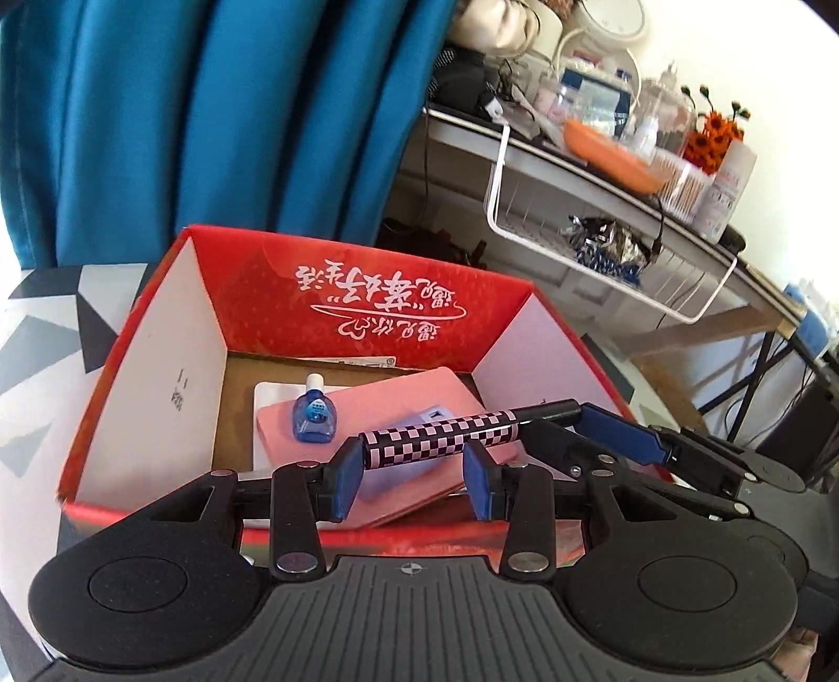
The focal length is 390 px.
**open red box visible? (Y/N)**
Y

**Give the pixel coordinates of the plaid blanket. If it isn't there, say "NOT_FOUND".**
NOT_FOUND

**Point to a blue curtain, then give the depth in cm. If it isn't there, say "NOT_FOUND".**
(209, 131), 28.6 cm

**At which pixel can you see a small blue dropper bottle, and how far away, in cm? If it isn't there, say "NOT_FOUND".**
(313, 414), 25.0 cm

